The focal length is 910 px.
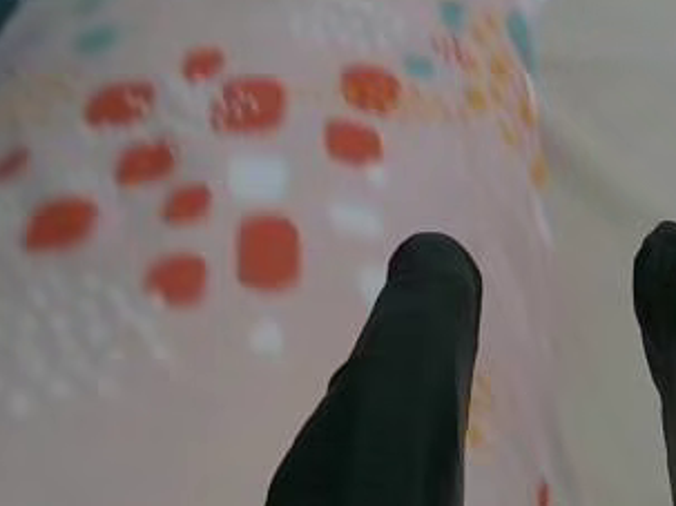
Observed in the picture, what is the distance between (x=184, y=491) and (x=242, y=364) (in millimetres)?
44

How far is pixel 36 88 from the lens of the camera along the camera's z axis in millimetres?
448

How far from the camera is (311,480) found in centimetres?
7.0

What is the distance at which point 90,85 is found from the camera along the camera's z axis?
0.43m

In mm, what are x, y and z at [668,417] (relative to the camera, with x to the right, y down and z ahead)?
(32, 16, 86)

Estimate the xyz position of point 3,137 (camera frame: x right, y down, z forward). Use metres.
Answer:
(-0.146, -0.052, 0.422)

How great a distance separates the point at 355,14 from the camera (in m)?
0.46

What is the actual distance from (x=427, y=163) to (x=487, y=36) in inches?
5.10

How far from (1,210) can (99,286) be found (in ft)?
0.25

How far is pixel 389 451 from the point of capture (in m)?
0.07

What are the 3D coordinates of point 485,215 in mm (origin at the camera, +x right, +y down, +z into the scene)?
(64, -16, 388)

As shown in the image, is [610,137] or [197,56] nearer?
[197,56]

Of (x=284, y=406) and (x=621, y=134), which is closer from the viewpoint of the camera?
(x=284, y=406)

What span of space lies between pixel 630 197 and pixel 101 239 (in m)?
0.33

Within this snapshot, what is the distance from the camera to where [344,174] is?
1.206ft

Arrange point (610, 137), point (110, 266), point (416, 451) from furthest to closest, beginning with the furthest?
point (610, 137), point (110, 266), point (416, 451)

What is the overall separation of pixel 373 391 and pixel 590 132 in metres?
0.55

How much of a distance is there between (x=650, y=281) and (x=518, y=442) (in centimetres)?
24.2

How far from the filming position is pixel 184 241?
1.101ft

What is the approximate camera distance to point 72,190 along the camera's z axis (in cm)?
37.0

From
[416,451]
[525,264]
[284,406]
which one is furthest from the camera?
[525,264]

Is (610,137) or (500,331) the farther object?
(610,137)

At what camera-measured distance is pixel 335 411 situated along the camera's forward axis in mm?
76
